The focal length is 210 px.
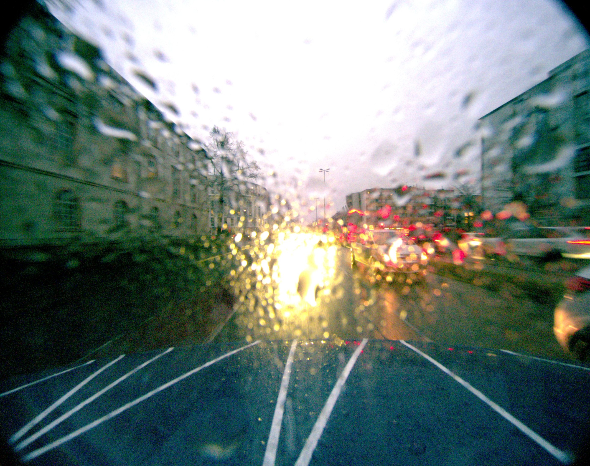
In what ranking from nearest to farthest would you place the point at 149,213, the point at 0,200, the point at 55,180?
the point at 0,200, the point at 55,180, the point at 149,213

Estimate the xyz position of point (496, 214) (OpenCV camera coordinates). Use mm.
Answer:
(28441, -3010, 29404)

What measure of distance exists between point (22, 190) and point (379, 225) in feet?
147

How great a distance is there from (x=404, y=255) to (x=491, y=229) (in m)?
29.2

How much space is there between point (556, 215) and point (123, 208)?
42.4 meters

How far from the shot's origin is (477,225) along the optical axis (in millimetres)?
29602

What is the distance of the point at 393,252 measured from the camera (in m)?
7.09

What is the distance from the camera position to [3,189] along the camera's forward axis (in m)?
9.17

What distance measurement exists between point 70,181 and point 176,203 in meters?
10.1

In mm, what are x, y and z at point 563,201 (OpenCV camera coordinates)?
(28723, -3635, 22302)

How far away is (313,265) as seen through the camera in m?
10.4

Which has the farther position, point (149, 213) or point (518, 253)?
point (149, 213)

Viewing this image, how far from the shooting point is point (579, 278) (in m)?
2.00

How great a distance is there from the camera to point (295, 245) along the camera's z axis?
20172 millimetres

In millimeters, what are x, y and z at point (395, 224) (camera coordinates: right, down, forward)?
(18156, -1888, 37770)

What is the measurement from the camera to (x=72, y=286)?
22.3 ft

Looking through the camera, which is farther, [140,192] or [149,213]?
[149,213]

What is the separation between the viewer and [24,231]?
985 cm

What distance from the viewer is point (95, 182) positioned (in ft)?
43.7

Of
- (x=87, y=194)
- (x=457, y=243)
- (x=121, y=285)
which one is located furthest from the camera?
(x=457, y=243)

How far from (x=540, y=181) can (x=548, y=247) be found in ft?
79.8

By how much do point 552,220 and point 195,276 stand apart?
119ft
